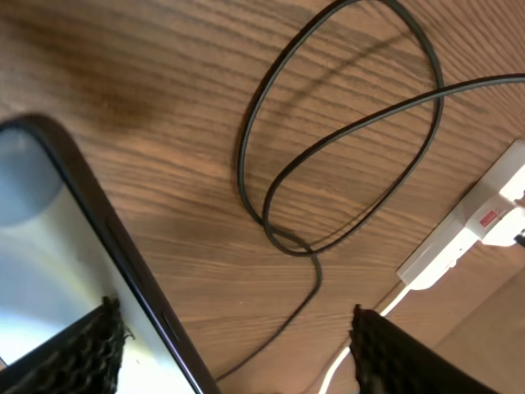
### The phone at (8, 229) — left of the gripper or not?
Yes.

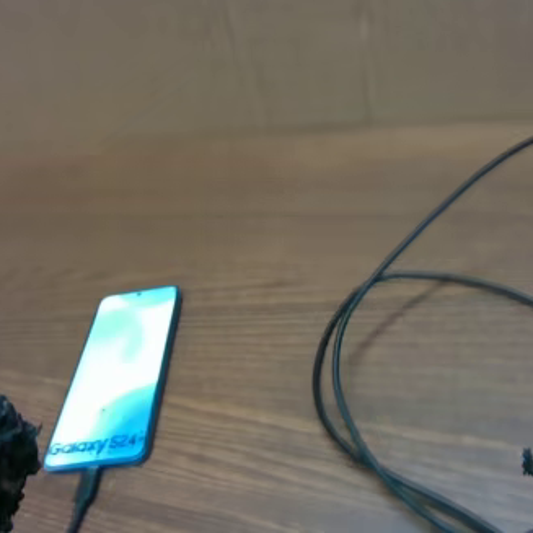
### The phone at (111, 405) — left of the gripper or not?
Yes.

